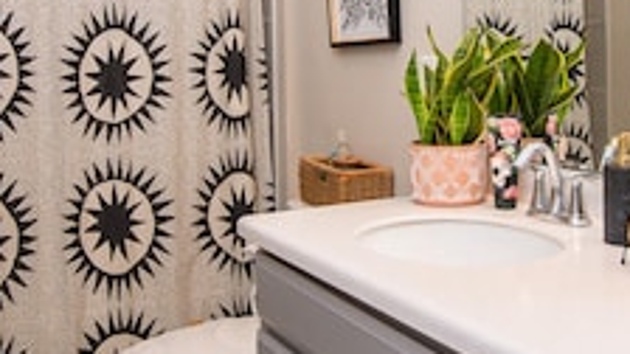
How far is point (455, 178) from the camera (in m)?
1.752
